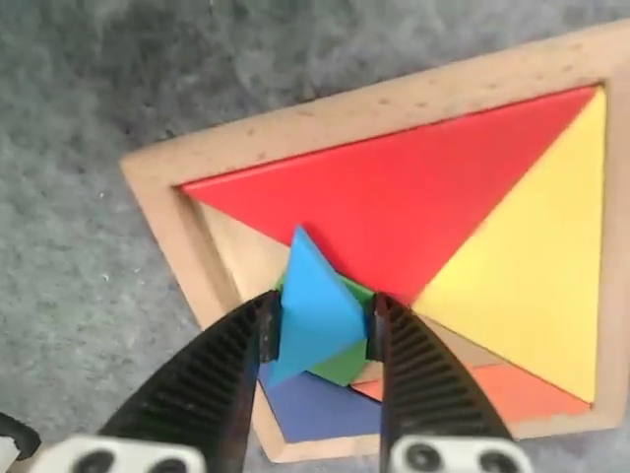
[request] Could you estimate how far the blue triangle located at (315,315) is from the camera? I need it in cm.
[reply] 11.8 centimetres
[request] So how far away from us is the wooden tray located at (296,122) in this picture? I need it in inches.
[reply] 4.1 inches
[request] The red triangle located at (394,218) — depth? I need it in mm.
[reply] 113 millimetres
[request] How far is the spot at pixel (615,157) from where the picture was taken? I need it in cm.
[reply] 10.2 centimetres
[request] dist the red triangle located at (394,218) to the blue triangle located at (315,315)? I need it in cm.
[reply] 3.3 centimetres
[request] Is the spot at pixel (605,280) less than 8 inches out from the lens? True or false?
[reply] true
